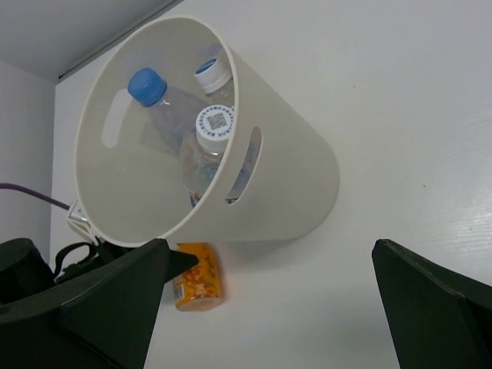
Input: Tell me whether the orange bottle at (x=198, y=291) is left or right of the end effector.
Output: Left, no doubt.
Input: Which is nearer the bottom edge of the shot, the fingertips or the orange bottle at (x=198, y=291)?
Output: The orange bottle at (x=198, y=291) is nearer the bottom of the shot than the fingertips.
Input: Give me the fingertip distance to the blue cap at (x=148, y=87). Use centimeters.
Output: Close to 23.5 centimeters.
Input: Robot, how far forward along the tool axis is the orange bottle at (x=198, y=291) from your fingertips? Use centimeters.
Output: About 12.4 centimeters, forward only.
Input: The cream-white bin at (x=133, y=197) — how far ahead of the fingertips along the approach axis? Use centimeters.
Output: The cream-white bin at (x=133, y=197) is 14.9 centimeters ahead.
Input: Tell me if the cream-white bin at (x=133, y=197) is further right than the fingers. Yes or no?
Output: No
